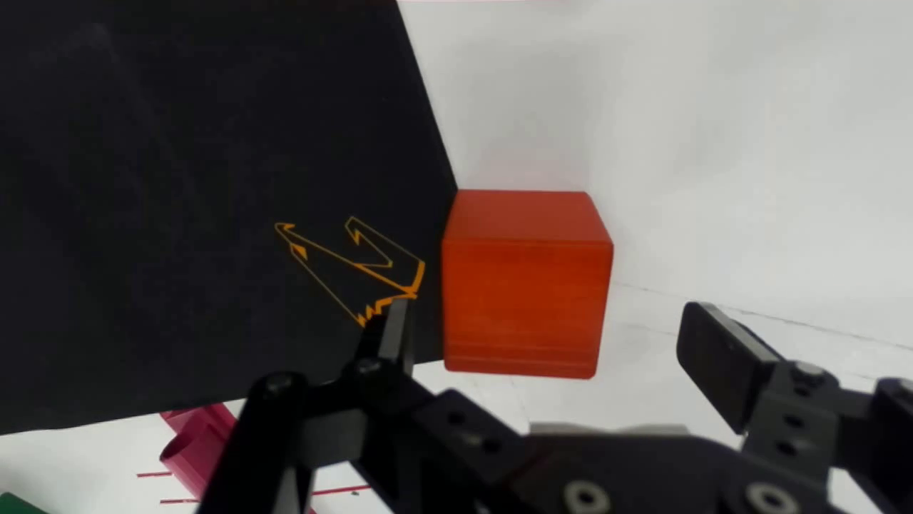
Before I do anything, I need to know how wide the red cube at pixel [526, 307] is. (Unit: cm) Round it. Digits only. 5
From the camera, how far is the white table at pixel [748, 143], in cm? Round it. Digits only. 19
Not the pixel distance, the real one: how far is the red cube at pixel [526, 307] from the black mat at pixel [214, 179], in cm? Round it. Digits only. 14
